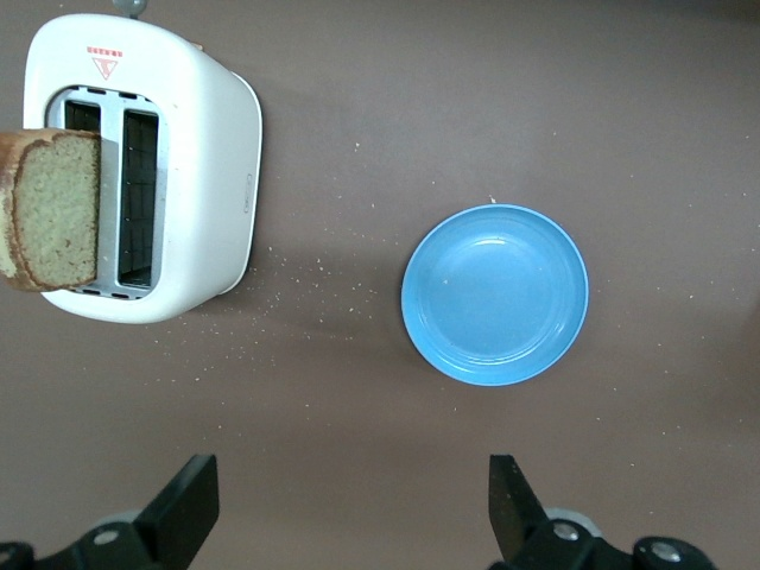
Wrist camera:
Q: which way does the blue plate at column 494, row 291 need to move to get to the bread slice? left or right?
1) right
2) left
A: 2
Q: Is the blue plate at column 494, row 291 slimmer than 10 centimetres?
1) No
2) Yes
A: 1
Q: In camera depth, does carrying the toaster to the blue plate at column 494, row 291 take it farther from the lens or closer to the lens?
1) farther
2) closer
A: 1
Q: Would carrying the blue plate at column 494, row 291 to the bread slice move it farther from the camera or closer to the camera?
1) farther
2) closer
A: 2
